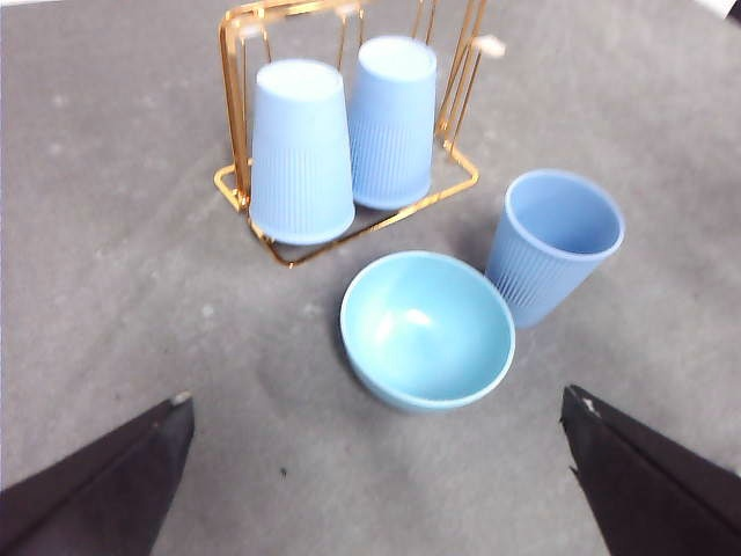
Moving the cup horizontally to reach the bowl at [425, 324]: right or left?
right
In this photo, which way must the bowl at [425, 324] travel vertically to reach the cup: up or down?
up
